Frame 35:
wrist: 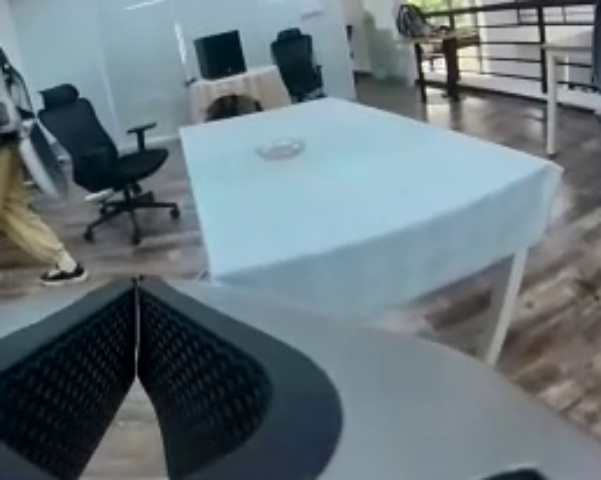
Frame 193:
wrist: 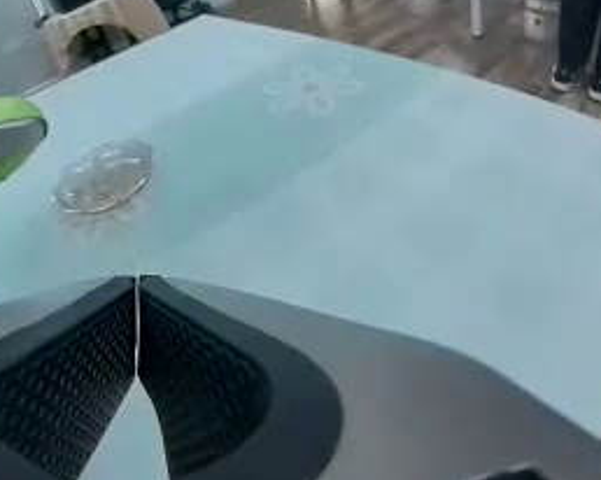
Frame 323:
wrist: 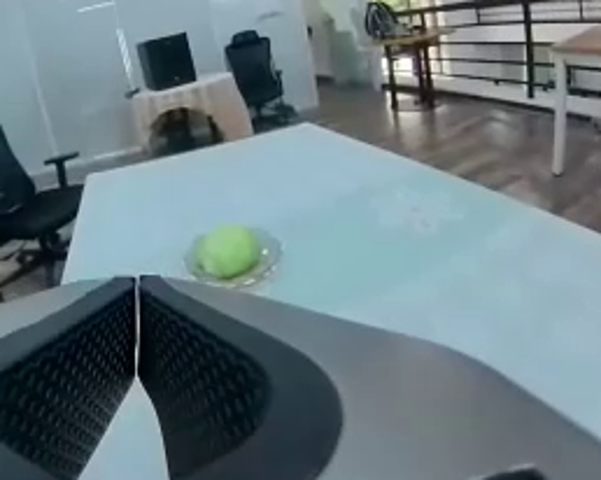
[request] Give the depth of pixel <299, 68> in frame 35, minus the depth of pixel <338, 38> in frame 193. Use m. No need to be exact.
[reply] 1.7
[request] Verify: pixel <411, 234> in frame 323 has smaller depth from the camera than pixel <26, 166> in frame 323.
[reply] Yes.
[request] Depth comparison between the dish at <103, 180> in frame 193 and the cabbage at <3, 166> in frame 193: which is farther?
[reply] dish
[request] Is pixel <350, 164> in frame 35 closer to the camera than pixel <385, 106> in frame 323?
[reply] Yes.
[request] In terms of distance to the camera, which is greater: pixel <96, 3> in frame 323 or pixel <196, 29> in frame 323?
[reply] pixel <196, 29> in frame 323
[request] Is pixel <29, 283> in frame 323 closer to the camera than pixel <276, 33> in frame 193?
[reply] No.
